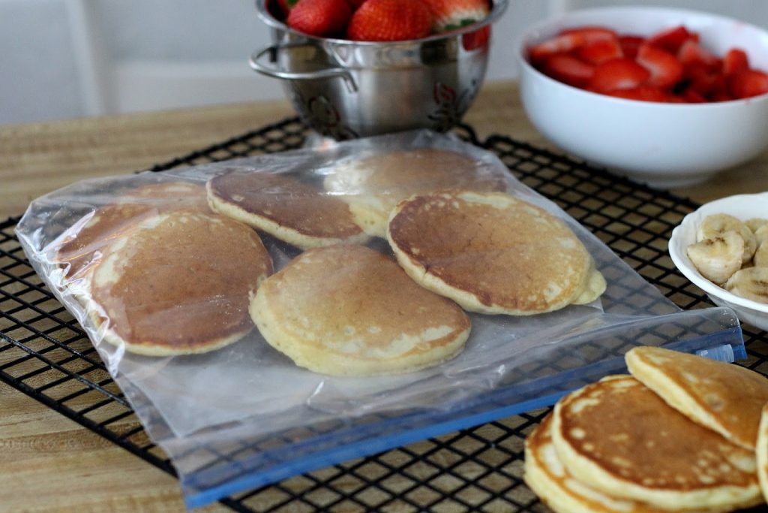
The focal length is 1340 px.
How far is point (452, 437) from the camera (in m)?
0.574
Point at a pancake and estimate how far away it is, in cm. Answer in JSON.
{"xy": [356, 315], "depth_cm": 59.0}
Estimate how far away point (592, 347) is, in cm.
60.3
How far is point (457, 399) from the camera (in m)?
0.569
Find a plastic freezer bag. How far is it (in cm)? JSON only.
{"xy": [253, 378], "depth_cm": 57.2}
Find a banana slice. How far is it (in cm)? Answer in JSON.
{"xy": [726, 225], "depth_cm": 65.2}
